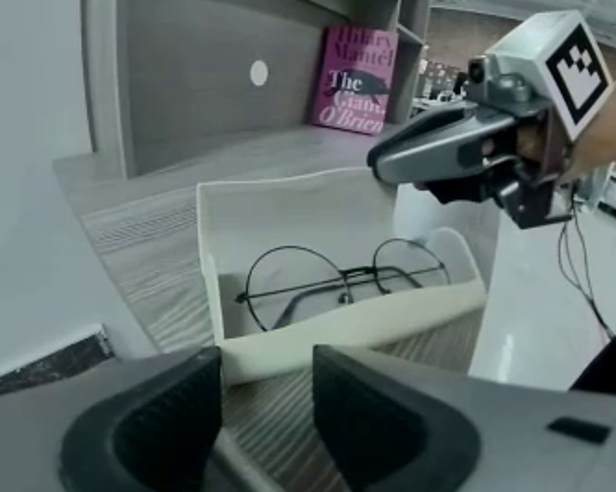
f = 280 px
Operator: Can you tell how far the spot at pixel <37, 341> is from the camera? Measure in mm. Format: JSON
Robot: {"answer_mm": 346}
Operator: is the spot at pixel <359, 313> further away than 84 mm from cam
Format: JSON
Robot: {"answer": true}
Operator: What distance is the spot at pixel <261, 15> from the camera at? Measure in mm. Format: JSON
Robot: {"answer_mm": 402}
Operator: How much extra distance from the camera does the spot at pixel <228, 58> have compared with the spot at pixel <359, 426>? Measure in mm. Format: JSON
Robot: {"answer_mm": 314}
Operator: Compute the norm of the vector from the spot at pixel <359, 426> to the spot at pixel <261, 15>. Measure in mm. Format: JSON
Robot: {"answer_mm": 583}
Operator: Depth of the spot at pixel <455, 49> minus depth of the spot at pixel <104, 167>? Measure in mm. Format: JSON
Robot: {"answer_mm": 3526}
